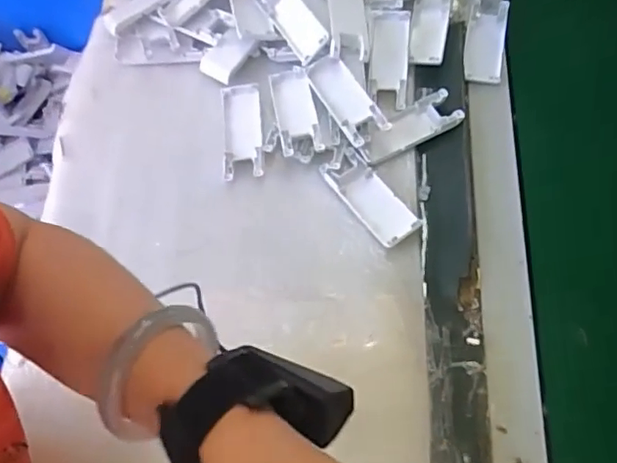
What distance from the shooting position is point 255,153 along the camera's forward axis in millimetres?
548

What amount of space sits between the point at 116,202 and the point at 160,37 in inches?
7.61

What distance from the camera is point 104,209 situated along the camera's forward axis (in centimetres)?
54.8

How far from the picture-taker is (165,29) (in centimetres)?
61.1

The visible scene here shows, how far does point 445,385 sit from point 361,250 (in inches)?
5.21

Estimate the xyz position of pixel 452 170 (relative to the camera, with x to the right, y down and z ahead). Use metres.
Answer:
(0.134, -0.057, 0.533)

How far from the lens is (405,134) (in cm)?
55.4

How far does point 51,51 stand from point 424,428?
0.79m

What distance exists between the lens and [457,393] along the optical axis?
17.93 inches

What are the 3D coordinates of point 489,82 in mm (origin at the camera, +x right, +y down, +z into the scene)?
(183, -151, 576)

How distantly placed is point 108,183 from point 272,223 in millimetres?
173

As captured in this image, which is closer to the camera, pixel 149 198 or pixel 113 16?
pixel 149 198

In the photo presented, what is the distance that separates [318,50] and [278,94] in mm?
58

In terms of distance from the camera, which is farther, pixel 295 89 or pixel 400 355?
pixel 295 89

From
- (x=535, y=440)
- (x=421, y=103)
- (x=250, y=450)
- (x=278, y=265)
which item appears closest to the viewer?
(x=250, y=450)

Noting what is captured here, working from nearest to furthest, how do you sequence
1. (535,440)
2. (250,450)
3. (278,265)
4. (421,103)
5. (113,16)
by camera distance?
(250,450) → (535,440) → (278,265) → (421,103) → (113,16)

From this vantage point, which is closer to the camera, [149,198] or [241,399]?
[241,399]

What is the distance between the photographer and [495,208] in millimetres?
514

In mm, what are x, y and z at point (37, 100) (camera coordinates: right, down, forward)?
(-439, -213, 924)

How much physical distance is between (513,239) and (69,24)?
69.9 cm

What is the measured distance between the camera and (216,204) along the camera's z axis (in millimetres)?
531

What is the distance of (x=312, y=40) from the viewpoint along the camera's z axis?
0.56m

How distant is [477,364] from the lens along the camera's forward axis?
1.512ft
